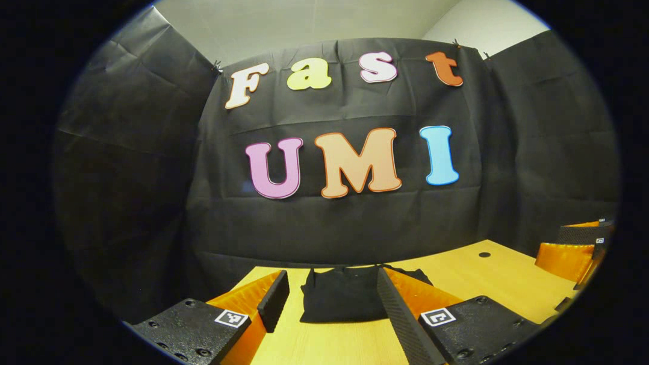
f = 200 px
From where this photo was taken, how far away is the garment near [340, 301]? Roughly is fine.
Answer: Roughly 41 cm from the viewpoint.
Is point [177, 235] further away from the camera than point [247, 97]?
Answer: no
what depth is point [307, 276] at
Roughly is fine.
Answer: Roughly 58 cm from the viewpoint.
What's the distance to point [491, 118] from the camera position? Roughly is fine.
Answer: Point [491, 118] sits about 56 cm away.
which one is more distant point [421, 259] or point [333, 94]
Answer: My answer is point [333, 94].
